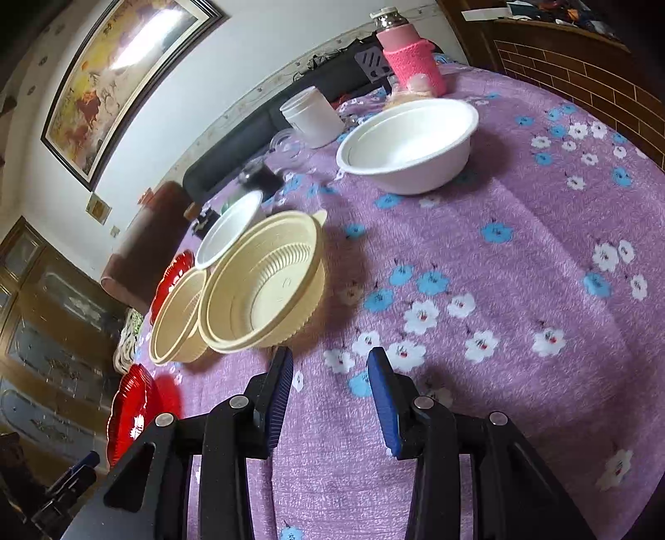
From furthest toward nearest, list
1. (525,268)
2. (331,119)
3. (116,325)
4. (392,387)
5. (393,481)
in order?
(116,325), (331,119), (525,268), (393,481), (392,387)

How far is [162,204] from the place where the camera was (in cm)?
145.2

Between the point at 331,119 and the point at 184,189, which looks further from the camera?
the point at 184,189

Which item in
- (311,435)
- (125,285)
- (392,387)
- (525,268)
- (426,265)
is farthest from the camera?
(125,285)

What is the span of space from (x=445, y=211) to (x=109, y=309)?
365.8cm

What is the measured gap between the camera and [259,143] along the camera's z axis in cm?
128.4

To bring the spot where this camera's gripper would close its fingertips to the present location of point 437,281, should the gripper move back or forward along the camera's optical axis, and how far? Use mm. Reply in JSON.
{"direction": "forward", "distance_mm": 42}

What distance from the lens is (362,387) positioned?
15.9cm

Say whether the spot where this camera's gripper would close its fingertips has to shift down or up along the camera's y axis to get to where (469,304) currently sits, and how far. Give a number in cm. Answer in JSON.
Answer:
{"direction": "up", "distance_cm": 2.5}

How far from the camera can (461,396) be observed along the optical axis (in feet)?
0.397

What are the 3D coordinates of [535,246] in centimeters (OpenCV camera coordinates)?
(14.7, -2.9, 13.4)

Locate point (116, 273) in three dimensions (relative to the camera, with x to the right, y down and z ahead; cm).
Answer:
(-115.2, -7.7, 104.1)

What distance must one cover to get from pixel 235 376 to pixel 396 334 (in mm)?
165

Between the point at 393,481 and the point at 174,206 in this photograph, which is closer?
the point at 393,481

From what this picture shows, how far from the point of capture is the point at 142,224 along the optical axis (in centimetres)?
127.5

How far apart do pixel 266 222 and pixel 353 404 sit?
0.657 feet

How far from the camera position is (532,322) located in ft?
0.379

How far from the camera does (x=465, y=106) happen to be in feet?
0.576

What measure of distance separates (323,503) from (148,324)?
1.725 ft

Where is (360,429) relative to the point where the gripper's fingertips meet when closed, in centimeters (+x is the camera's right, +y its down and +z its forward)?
(2.0, 5.3, 1.3)

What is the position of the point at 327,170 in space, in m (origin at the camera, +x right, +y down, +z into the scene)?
(0.000, -0.175, 0.353)

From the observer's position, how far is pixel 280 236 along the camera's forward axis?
264 millimetres

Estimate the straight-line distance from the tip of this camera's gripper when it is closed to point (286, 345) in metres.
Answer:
0.097

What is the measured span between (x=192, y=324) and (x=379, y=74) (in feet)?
1.761

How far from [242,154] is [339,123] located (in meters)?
1.165

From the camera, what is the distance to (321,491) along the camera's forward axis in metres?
0.127

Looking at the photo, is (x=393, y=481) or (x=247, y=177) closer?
(x=393, y=481)
